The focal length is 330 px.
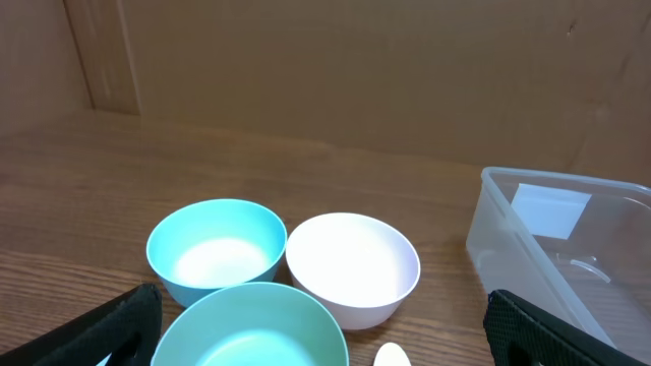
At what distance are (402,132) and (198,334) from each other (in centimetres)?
47.2

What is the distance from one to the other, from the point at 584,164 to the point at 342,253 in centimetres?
51.3

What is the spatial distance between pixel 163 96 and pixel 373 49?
1.293 feet

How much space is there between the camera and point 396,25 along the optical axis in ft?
1.672

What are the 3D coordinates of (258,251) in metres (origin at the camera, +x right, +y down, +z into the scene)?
(-0.071, 0.070, 0.344)

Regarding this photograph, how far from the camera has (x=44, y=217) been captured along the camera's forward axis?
362mm

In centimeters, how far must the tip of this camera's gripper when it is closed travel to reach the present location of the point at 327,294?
22.3

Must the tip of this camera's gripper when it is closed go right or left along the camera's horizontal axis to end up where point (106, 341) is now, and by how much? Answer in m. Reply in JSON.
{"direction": "left", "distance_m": 0.047}

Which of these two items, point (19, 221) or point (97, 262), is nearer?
point (97, 262)

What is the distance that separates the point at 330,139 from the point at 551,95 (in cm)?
37.6

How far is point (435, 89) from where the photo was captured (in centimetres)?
55.1

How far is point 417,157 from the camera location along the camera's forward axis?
606mm

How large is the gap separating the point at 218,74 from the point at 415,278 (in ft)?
1.607

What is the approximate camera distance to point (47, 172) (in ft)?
1.447

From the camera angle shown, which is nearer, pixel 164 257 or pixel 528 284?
pixel 528 284

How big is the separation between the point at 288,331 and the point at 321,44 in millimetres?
444

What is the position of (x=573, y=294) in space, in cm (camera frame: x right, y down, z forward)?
(15.7, 7.0, 20.8)

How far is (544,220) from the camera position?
1.226 ft

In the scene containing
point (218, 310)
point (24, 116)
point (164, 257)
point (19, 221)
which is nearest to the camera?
point (218, 310)

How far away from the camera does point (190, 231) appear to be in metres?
0.334

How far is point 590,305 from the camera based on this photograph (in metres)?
0.330

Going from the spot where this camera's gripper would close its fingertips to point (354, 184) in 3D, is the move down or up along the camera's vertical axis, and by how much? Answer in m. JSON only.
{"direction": "up", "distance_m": 0.034}

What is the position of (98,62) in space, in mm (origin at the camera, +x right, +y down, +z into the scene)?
(-419, -223, 598)

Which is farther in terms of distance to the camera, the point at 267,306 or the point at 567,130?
the point at 567,130

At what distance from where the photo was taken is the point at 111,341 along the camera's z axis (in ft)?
0.241

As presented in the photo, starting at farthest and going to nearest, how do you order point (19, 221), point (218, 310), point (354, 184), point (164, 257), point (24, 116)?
point (24, 116)
point (354, 184)
point (19, 221)
point (164, 257)
point (218, 310)

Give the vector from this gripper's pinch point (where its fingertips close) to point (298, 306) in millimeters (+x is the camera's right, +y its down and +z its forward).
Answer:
(-20, 58, 153)
